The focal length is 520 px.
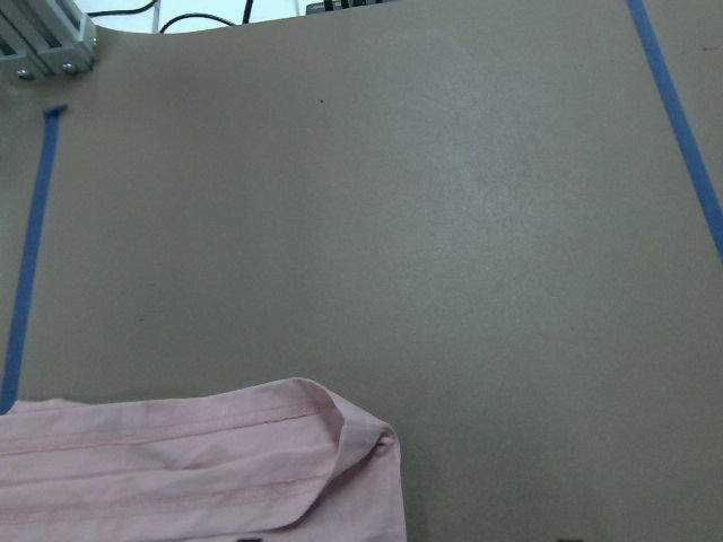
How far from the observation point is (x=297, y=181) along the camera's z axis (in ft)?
1.054

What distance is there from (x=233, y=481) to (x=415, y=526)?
0.297 feet

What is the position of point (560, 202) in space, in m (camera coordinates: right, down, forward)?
(0.114, -0.038, 0.300)

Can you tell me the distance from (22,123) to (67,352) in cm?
17.6

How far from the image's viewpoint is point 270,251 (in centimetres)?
30.5

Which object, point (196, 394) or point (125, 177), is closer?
point (196, 394)

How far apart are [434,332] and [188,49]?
10.49 inches

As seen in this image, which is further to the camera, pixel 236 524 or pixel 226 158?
pixel 226 158

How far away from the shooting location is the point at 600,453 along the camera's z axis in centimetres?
24.9

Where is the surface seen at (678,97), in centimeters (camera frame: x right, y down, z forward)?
(19.3, -10.5, 31.8)

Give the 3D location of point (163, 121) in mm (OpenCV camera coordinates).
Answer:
(-133, -99, 349)

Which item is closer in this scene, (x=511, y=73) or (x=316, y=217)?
(x=316, y=217)

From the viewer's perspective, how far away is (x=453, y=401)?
264mm

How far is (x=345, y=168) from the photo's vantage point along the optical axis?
322mm

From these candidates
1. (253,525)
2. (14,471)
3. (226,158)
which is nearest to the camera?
(253,525)

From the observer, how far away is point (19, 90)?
0.371m

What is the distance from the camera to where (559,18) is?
35.0 cm

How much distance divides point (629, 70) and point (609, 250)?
5.01 inches

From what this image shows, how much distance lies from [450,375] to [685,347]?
119mm

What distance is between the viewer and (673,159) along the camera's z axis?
0.995ft

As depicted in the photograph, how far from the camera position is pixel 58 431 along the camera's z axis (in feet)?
0.909

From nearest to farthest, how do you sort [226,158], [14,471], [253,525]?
[253,525]
[14,471]
[226,158]

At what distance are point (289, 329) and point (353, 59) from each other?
0.190 meters
